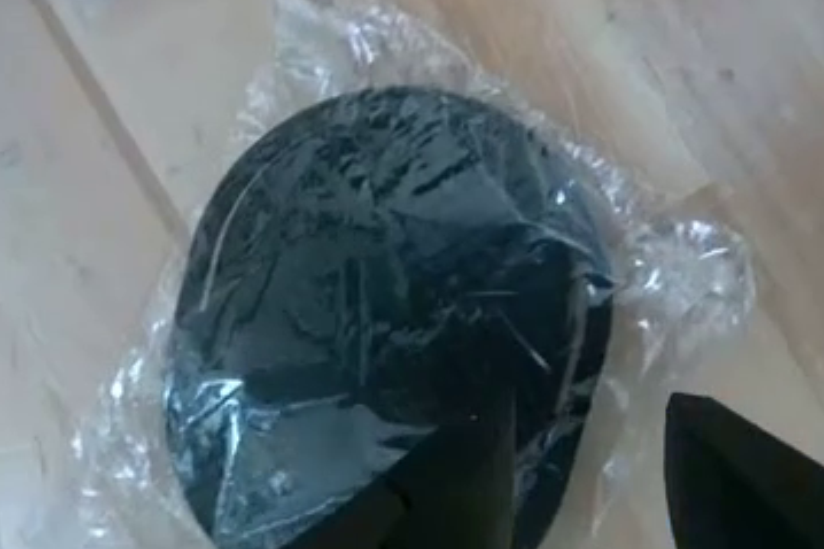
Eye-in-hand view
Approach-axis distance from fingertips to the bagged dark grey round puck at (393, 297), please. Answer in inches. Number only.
0.9

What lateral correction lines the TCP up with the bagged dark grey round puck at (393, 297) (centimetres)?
3.2 left

